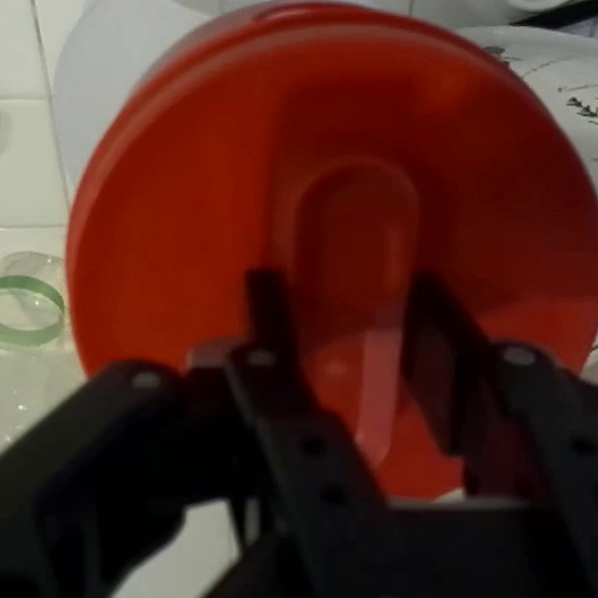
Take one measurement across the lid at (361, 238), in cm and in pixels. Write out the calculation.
Actual size ≈ 11.2 cm
Edge pixels: (105, 134), (594, 334)
Size in the image = √((594 − 105)² + (334 − 134)²) = 528 px
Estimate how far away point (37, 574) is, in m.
0.085
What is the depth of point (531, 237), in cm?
16.1
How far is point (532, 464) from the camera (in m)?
0.097
